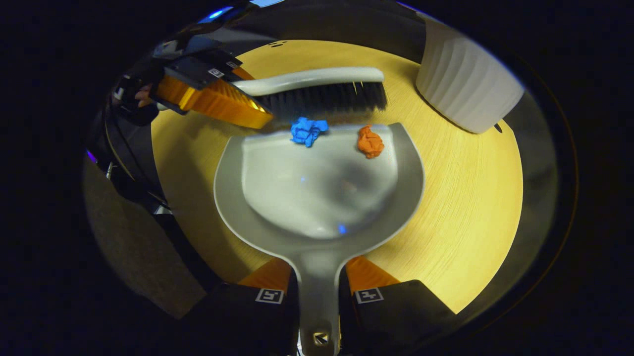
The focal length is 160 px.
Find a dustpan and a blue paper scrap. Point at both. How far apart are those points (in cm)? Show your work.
Dustpan: pixel (317, 198), depth ≈ 17.3 cm
Blue paper scrap: pixel (307, 131), depth ≈ 17.2 cm
Difference in the image plane ≈ 8.6 cm
Depth difference = 17.3 - 17.2 = 0.1 cm
Distance = sqrt(difference in the image plane^2 + depth difference^2) = sqrt(8.6^2 + 0.1^2) = 8.6 cm
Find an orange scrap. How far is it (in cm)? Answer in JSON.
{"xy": [370, 141], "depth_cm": 16.8}
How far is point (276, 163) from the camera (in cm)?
19.1
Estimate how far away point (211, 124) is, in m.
0.247
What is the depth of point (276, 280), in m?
0.085
